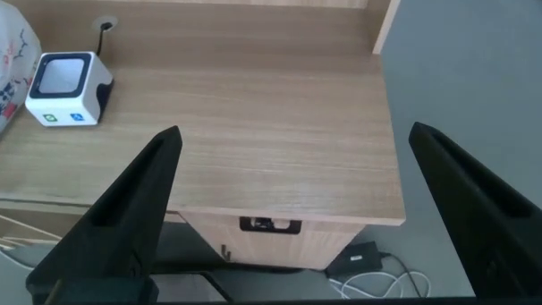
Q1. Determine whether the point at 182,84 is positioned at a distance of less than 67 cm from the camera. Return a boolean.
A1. true

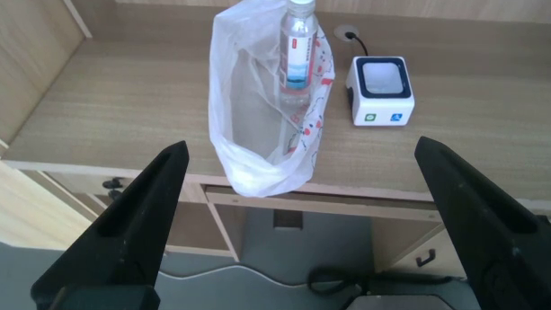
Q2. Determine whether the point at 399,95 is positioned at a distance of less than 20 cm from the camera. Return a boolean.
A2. false

